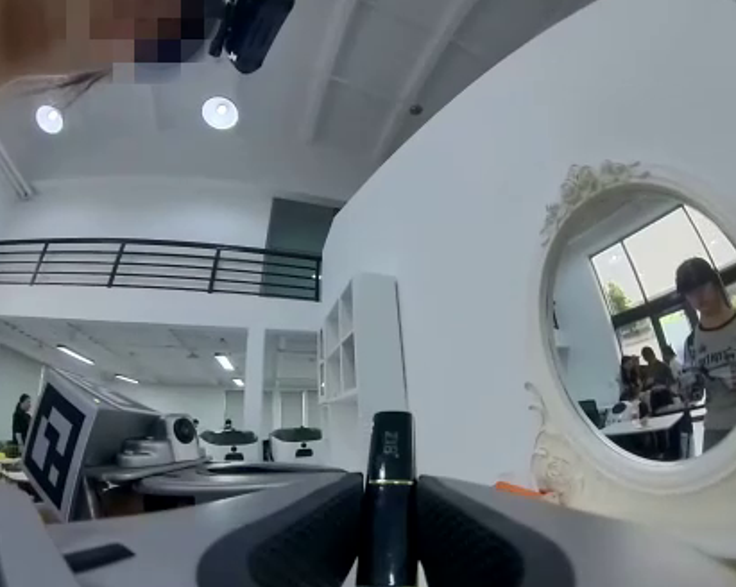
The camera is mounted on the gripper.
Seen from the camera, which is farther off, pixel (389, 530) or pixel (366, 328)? pixel (366, 328)
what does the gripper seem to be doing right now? holding a small cosmetic tube upright
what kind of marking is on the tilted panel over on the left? it has a bold black and white square marker pattern, like a fiducial tag.
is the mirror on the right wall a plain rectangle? no, it's an oval mirror with an ornate cream-coloured frame.
